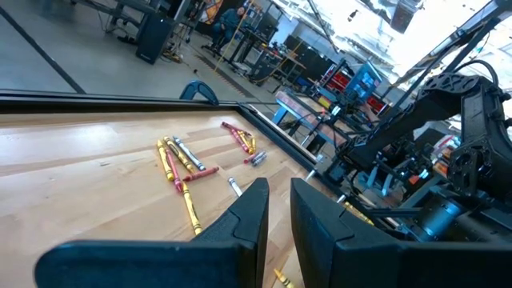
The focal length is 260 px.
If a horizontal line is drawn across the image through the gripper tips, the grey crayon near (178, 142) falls above it.
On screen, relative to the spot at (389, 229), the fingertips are higher.
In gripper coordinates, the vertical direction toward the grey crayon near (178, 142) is down.
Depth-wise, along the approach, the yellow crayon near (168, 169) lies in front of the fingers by 25.4 cm.
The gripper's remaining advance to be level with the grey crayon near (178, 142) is 33.7 cm.
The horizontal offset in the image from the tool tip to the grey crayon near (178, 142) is 15.2 cm to the left.
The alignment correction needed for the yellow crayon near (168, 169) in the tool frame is 14.5 cm to the left and 10.9 cm down.
